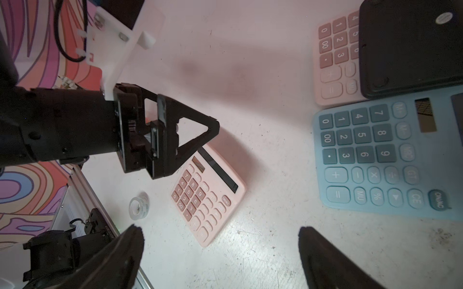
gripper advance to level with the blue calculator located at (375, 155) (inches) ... 3.8
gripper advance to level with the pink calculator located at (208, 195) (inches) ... 5.9
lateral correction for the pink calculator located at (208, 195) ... left
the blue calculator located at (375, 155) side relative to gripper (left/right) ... right
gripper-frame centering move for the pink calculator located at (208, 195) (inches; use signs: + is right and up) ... -1.1, -4.3
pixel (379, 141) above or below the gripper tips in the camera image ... above
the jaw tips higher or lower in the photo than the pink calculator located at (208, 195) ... lower
